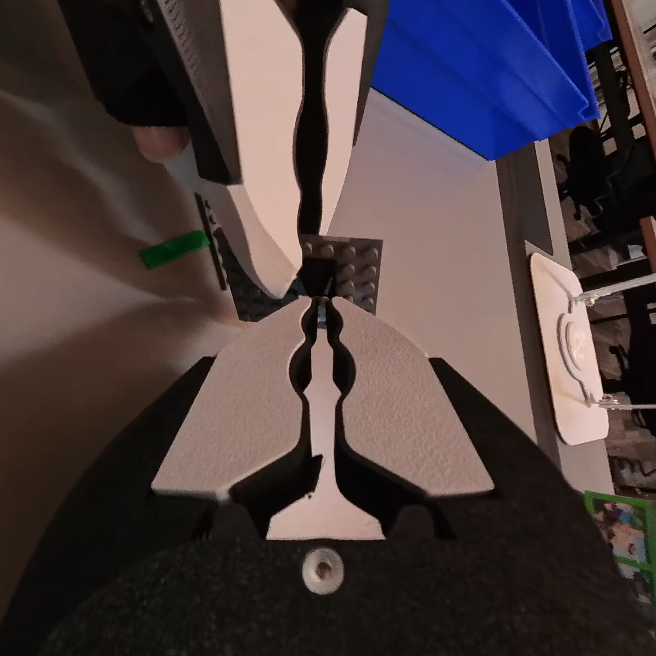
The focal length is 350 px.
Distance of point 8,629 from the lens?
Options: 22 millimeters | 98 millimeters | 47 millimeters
47 millimeters
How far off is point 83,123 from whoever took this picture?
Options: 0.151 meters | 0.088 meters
0.151 meters
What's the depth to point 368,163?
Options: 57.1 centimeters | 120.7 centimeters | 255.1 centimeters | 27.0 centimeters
27.0 centimeters
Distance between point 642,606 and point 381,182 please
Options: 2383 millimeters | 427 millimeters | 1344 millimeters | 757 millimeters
427 millimeters
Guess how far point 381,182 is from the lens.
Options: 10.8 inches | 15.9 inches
10.8 inches
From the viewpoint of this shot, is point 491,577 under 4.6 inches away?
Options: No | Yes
Yes
